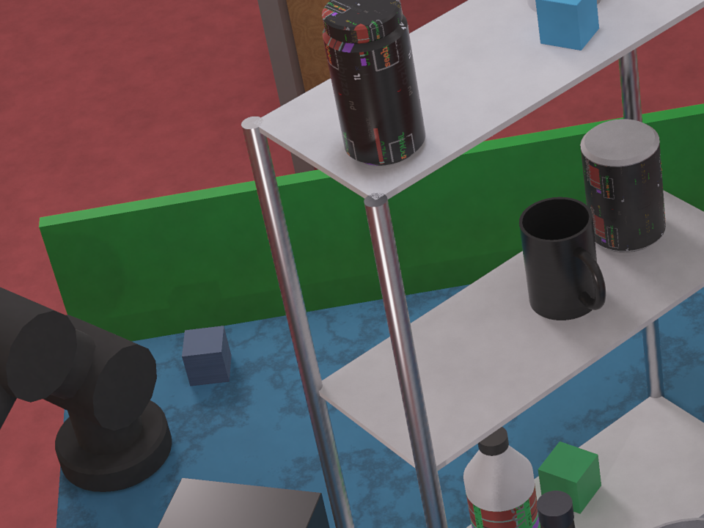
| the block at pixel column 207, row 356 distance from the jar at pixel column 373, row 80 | 84 cm. |
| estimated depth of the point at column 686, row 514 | 200 cm. |
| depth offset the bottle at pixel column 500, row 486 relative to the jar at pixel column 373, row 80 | 41 cm. |
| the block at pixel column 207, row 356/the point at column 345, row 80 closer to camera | The point at column 345, row 80. |
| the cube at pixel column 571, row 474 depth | 201 cm. |
